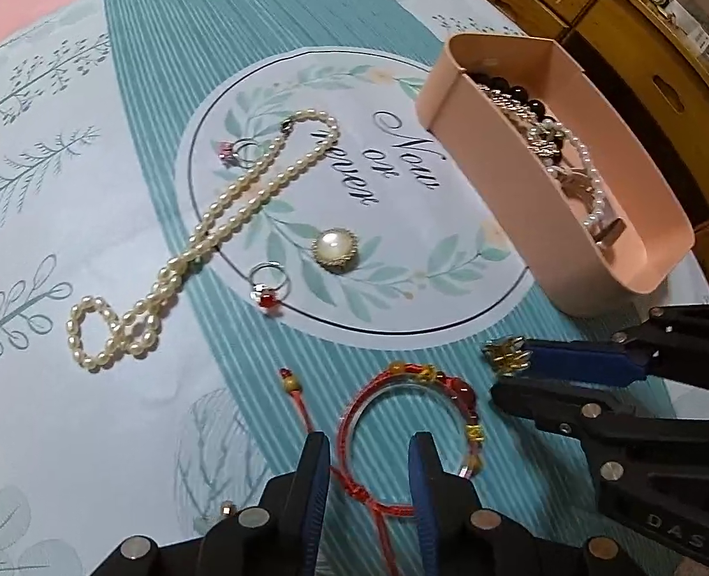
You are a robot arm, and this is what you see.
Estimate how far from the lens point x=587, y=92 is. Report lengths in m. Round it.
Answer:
Looks like 0.22 metres.
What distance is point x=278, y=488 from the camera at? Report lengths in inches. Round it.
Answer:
Its depth is about 4 inches.
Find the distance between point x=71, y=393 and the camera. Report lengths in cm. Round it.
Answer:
Around 13 centimetres.
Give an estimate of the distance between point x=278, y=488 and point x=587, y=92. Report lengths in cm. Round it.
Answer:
My estimate is 30 centimetres.
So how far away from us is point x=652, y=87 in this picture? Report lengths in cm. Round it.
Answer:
The depth is 54 centimetres.
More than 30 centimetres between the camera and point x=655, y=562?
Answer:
No
